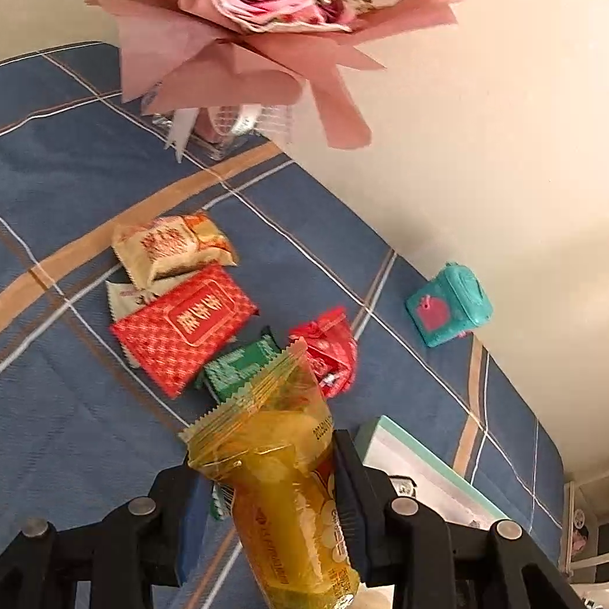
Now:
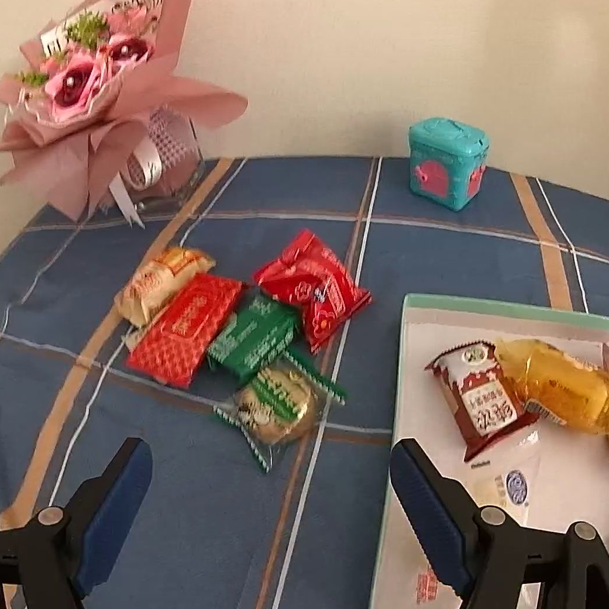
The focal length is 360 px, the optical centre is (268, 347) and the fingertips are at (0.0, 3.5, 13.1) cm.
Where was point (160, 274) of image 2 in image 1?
[186, 241]
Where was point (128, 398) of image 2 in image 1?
[83, 357]
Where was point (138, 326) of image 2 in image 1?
[132, 282]
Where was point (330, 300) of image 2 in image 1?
[332, 387]
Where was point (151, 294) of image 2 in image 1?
[167, 259]
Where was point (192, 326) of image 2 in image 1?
[198, 330]
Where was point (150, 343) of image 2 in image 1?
[149, 323]
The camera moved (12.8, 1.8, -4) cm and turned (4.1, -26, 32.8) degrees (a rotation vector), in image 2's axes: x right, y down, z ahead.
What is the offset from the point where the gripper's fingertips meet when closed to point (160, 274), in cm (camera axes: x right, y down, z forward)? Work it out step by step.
Same point in image 1: (186, 241)
Lens distortion: small
Without the rotation = (186, 241) rotated by (-4.1, 26, -32.8) degrees = (308, 284)
Parallax in x = 308 − 160 = 148 px
Pixels from centre = 308 − 268 = 40 px
Depth = (focal length × move right − pixels from centre × move ahead) ÷ parallax = (360 × 12.8 − 40 × (-4)) ÷ 148 = (4608 − (-160)) ÷ 148 = 4768 ÷ 148 = 32.2 cm
Right of the camera ≈ -10.2 cm
Down from the camera ≈ -6.9 cm
From the fingertips = (right, down, depth) − fingertips = (-10.2, -6.9, 32.2) − (0.0, 3.5, 13.1) = (-10.2, -10.4, 19.1) cm
Would closing now pinch that exact spot? no
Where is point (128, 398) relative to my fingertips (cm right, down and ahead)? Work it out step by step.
Same point in image 1: (83, 357)
Lens distortion: significant, but it mostly cancels in the depth
Without the rotation = (83, 357) rotated by (-4.1, 26, -32.8) degrees = (289, 426)
Parallax in x = 289 − 128 = 161 px
Pixels from centre = 289 − 268 = 21 px
Depth = (focal length × move right − pixels from centre × move ahead) ÷ parallax = (360 × 12.8 − 21 × (-4)) ÷ 161 = (4608 − (-84)) ÷ 161 = 4692 ÷ 161 = 29.1 cm
Right of the camera ≈ -12.0 cm
Down from the camera ≈ 4.4 cm
From the fingertips = (right, down, depth) − fingertips = (-12.0, 4.4, 29.1) − (0.0, 3.5, 13.1) = (-12.0, 0.9, 16.0) cm
Would closing now pinch that exact spot? no
